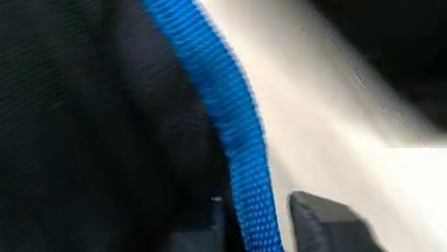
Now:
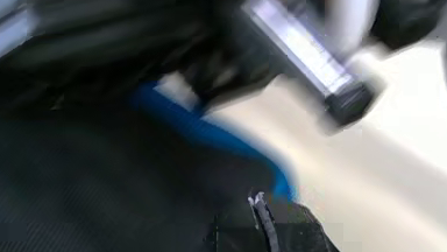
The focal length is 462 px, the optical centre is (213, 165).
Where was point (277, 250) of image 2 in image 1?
on the gripper
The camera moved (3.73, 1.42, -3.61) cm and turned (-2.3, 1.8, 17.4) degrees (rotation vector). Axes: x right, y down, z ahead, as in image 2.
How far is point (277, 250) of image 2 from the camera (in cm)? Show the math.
Same point in image 1: it moves with the camera, so can't triangulate
Depth by eye ~ 7.0 cm
